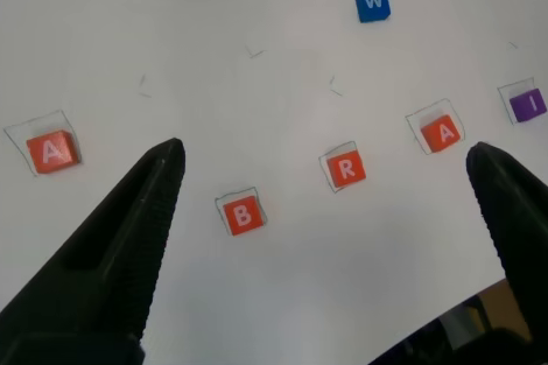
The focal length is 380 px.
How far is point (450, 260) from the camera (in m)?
0.401
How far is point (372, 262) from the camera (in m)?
0.382
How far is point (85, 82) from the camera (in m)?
0.338
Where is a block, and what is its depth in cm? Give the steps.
Location: (53, 152)
Edges: (48, 134), (58, 169)
Size in the image = sqrt((58 - 48)^2 + (169 - 134)^2) = 36 px
Physical size: about 3.0 cm
Distance = focal length * physical size / size in the image = 380 * 3.0 / 36 = 31.7 cm
